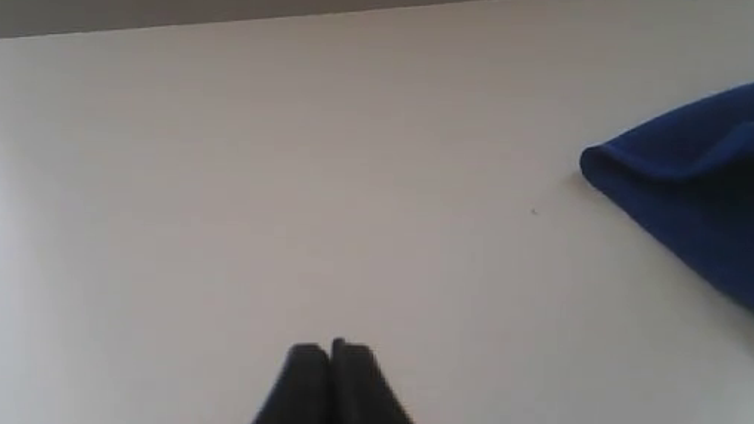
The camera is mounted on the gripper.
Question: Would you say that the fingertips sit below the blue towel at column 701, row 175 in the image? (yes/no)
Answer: yes

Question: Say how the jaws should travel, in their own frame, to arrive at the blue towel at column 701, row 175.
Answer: right: 20.6 centimetres, down: 5.4 centimetres and forward: 27.8 centimetres

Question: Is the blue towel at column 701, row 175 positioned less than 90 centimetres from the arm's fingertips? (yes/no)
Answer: yes

